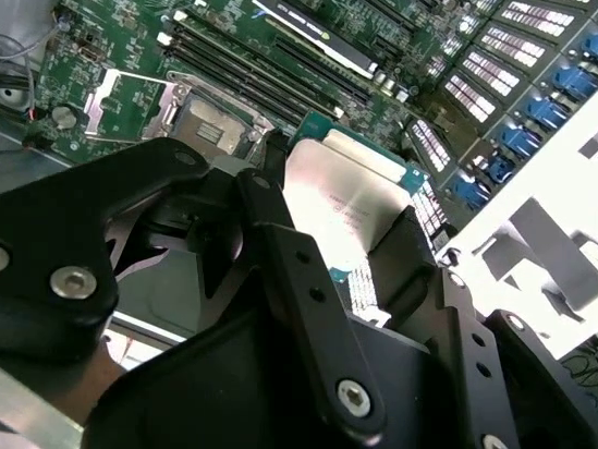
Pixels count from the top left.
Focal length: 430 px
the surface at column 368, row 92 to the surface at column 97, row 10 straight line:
219 mm
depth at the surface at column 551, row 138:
220 mm
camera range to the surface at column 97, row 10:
319 mm
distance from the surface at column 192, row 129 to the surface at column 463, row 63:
225 mm
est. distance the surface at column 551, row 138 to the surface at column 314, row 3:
194 mm
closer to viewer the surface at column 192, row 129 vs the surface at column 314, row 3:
the surface at column 314, row 3
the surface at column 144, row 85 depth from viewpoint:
350 mm
